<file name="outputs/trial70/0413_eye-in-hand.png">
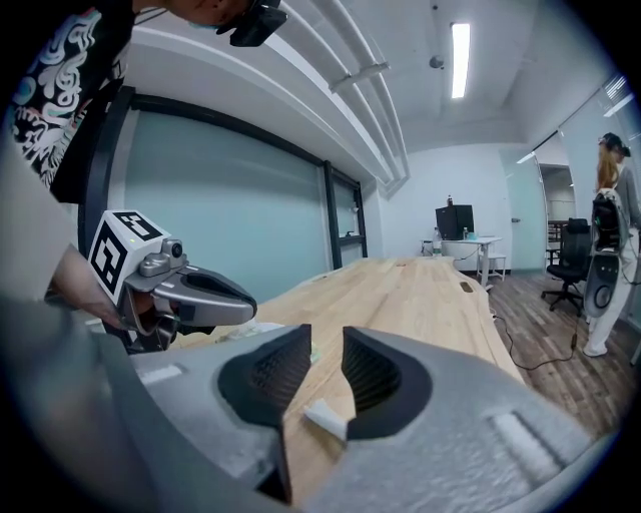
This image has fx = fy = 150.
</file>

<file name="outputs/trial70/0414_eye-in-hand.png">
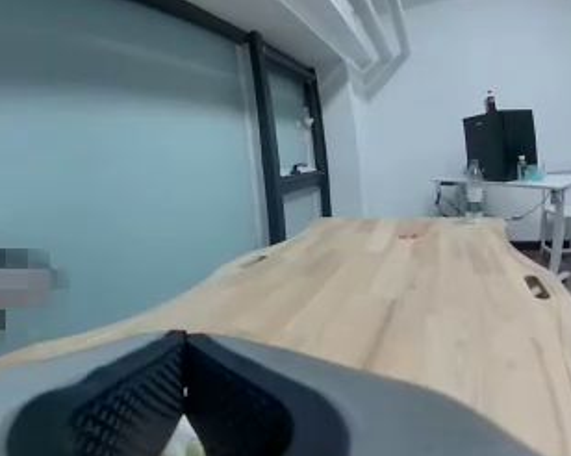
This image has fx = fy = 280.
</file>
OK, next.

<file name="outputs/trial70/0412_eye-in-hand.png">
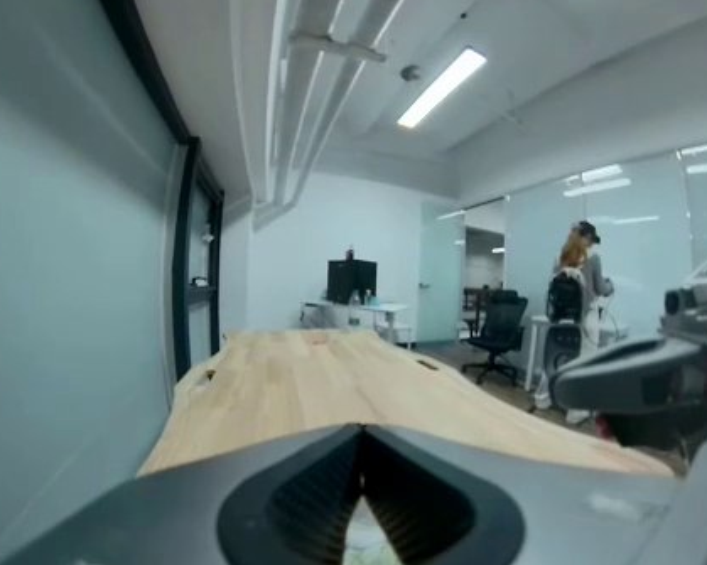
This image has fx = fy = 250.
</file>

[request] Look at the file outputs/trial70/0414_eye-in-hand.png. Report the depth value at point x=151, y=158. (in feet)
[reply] 3.0 feet
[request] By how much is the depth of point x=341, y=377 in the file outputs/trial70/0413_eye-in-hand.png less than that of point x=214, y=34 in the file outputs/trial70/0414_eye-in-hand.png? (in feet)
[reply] 3.3 feet
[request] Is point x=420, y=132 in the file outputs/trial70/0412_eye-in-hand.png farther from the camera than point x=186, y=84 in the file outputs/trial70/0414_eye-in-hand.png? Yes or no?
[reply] Yes
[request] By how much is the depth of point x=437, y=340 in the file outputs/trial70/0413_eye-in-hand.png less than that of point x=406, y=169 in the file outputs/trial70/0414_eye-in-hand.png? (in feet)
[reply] 9.1 feet
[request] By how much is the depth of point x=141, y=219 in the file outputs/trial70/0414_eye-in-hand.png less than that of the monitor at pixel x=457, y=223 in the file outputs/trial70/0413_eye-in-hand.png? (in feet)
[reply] 2.5 feet
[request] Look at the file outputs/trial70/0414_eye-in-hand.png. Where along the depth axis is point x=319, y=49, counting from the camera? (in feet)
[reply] 5.8 feet
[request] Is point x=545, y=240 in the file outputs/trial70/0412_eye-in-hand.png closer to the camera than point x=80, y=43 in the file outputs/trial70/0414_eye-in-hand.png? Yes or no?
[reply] No
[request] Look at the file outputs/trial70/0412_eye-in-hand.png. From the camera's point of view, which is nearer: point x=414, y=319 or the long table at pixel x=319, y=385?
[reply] The long table at pixel x=319, y=385
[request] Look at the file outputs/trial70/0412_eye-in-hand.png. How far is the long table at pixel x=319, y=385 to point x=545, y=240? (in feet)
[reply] 10.9 feet
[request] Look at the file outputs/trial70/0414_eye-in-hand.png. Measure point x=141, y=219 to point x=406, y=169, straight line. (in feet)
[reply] 9.3 feet
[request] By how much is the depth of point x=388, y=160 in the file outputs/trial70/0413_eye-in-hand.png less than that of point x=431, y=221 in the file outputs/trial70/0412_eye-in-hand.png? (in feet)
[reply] 6.8 feet
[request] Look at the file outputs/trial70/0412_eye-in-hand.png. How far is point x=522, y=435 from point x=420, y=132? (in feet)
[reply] 13.9 feet
